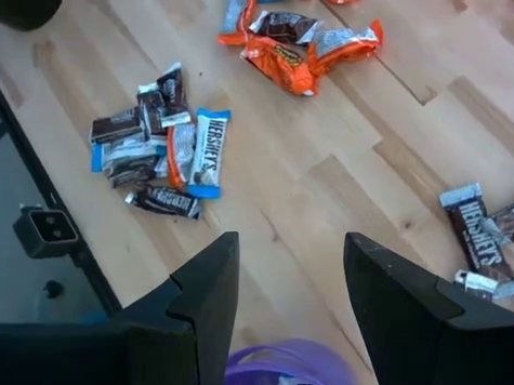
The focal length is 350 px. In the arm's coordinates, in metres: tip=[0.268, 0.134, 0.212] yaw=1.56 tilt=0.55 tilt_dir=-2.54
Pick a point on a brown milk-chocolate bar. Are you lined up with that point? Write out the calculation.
Brown milk-chocolate bar: at (462, 204)
Where the gripper would land: (360, 232)
Offset right in the picture ≈ 0.083 m
Offset up in the picture ≈ 0.024 m
Picture right, in the arm's axes = (cos(yaw), sin(yaw)) = (cos(1.56), sin(1.56)) = (0.011, 1.000)
Picture up, in the arm's axes = (-sin(yaw), cos(yaw)) = (-1.000, 0.011)
Move = offset right × picture right + offset up × picture up = 0.083 × (0.011, 1.000) + 0.024 × (-1.000, 0.011) = (-0.023, 0.083) m
Target = tip + move = (0.268, 0.134) + (-0.023, 0.083) = (0.245, 0.217) m
Distance to move = √((-0.023)² + 0.083²) = 0.086 m
Lined up (within 0.02 m)? 0.086 ≥ 0.02, so no
